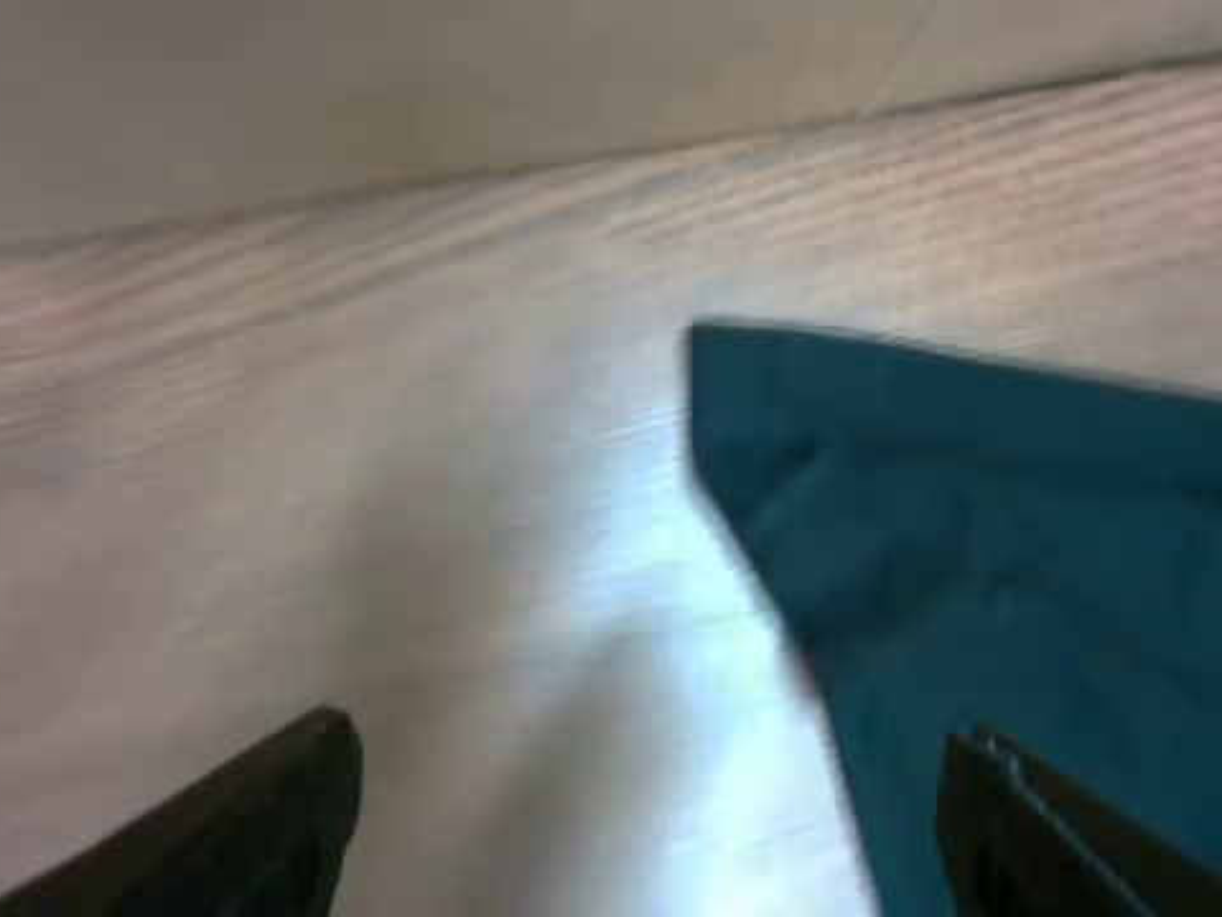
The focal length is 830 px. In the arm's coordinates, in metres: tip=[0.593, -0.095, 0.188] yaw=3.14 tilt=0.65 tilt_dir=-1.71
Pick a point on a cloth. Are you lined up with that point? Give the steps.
Cloth: pixel (1136, 574)
Going straight down, the gripper lands at: (594, 662)
Offset right in the image ≈ 0.191 m
Offset up in the image ≈ 0.030 m
Image right, in the arm's axes = (cos(yaw), sin(yaw)) = (cos(3.14), sin(3.14)) = (-1.000, 0.002)
Image up, in the arm's axes = (-sin(yaw), cos(yaw)) = (-0.002, -1.000)
Move = offset right × image right + offset up × image up = 0.191 × (-1.000, 0.002) + 0.030 × (-0.002, -1.000) = (-0.191, -0.030) m
New position = tip + move = (0.593, -0.095) + (-0.191, -0.030) = (0.402, -0.125) m
Distance to move = √((-0.191)² + (-0.030)²) = 0.193 m
Lined up (within 0.02 m)? 0.193 ≥ 0.02, so no
